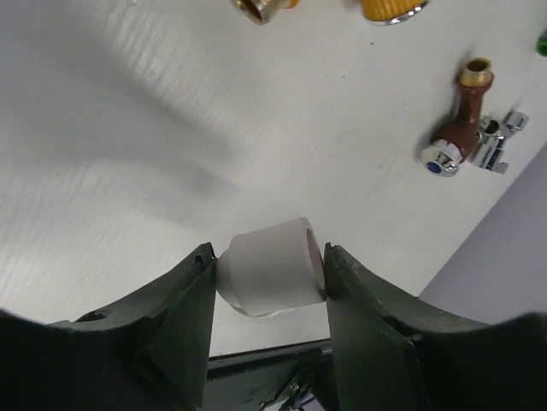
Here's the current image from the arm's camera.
How much distance separates the camera from the surface at [492, 265]? [cm]
It's about 69.4 cm away.

What's the depth to the surface at [214, 321]? [cm]
Somewhere near 28.4 cm.

Which has more distance from the camera: the surface at [285, 106] or the surface at [25, 124]?
The surface at [285, 106], by depth.

Give the depth of the surface at [416, 193] relative to the camera. [cm]
Its depth is about 39.1 cm.

